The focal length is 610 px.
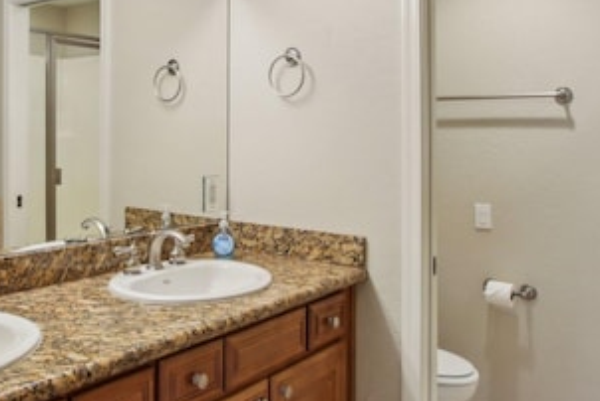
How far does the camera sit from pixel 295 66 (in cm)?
217

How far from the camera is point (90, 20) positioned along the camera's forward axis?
188 centimetres

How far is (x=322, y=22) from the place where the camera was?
2.09 m

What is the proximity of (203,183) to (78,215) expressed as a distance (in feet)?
1.81

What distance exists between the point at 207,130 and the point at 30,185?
0.76 meters

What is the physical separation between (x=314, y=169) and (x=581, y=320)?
142 cm

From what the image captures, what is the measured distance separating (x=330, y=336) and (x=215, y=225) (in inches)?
24.7

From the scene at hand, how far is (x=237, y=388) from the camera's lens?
5.22ft

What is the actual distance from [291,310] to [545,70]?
1.72 metres

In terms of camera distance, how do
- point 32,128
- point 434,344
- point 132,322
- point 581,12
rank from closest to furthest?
1. point 132,322
2. point 32,128
3. point 434,344
4. point 581,12

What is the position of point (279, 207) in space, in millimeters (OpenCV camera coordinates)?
(-86, 21, 2262)

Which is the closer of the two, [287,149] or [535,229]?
[287,149]

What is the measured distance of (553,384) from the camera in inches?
115

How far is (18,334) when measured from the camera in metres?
1.26

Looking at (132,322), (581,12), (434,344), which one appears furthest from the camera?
(581,12)

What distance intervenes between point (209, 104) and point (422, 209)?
0.87 meters

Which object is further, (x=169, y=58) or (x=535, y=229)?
(x=535, y=229)

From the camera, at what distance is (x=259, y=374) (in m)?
1.67

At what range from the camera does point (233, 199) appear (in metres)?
2.37

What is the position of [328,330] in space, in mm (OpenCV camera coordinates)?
(75, 393, 1977)

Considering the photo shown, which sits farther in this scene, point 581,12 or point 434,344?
point 581,12

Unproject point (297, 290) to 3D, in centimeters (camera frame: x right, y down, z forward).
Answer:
(-2, 25, 179)

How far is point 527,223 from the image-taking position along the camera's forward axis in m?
2.92
